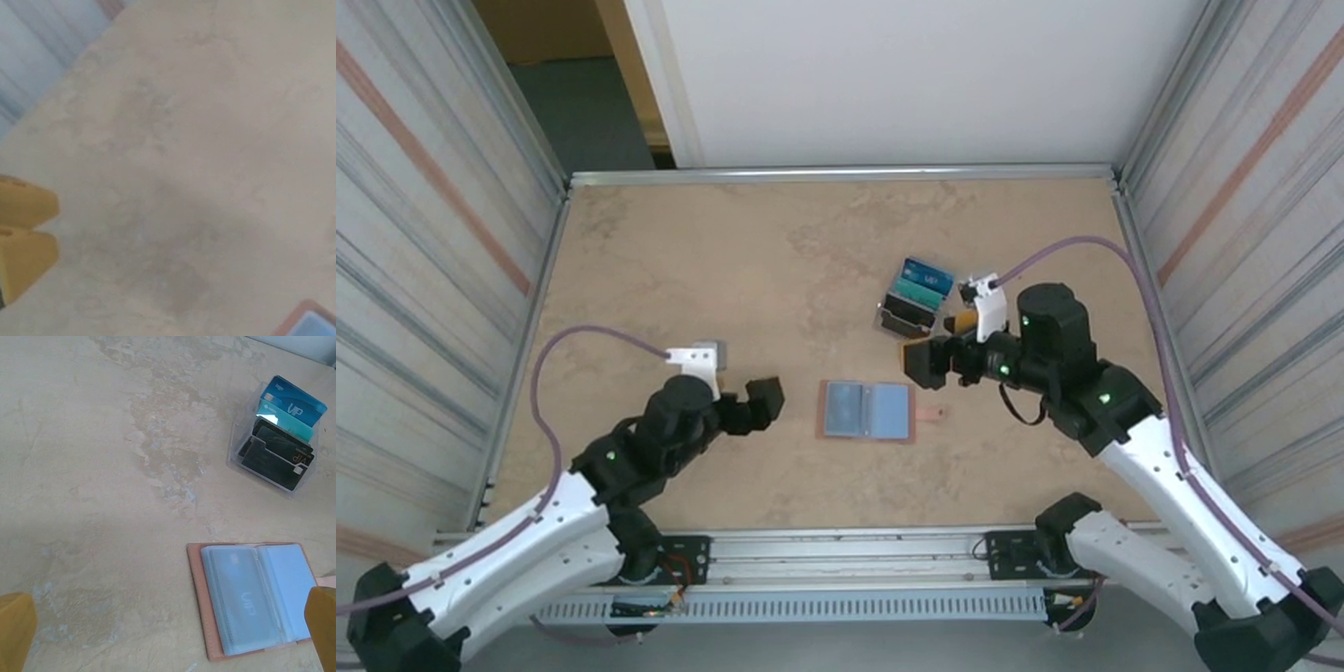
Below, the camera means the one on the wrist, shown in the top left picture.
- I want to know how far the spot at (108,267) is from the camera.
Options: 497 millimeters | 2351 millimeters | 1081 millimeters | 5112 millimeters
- 497 millimeters
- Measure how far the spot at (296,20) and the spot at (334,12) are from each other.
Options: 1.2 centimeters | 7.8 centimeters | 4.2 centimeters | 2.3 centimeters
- 4.2 centimeters
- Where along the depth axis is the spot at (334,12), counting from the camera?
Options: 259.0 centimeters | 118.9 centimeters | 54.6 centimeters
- 54.6 centimeters
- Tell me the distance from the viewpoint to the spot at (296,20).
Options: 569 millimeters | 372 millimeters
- 569 millimeters
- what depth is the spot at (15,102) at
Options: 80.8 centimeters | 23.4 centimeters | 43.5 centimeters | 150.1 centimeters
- 80.8 centimeters
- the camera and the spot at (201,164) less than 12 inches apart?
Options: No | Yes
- No
